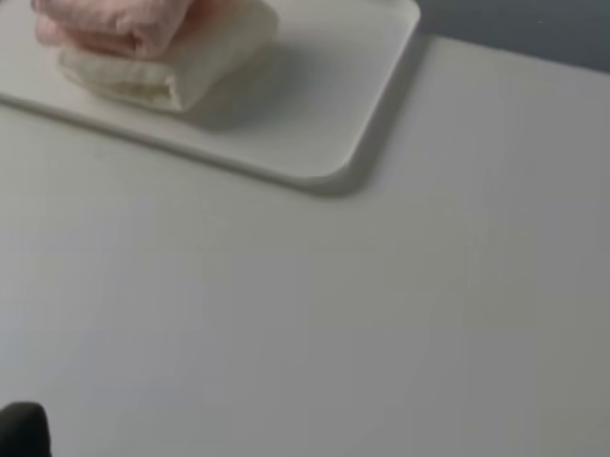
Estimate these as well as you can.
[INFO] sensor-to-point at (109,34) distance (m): 0.526
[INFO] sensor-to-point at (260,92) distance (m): 0.585
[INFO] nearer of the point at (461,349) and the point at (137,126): point at (461,349)
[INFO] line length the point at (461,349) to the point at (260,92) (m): 0.273
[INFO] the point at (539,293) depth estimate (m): 0.458
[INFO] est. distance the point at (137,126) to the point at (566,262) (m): 0.324
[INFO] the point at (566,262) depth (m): 0.476
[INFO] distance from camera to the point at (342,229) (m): 0.490
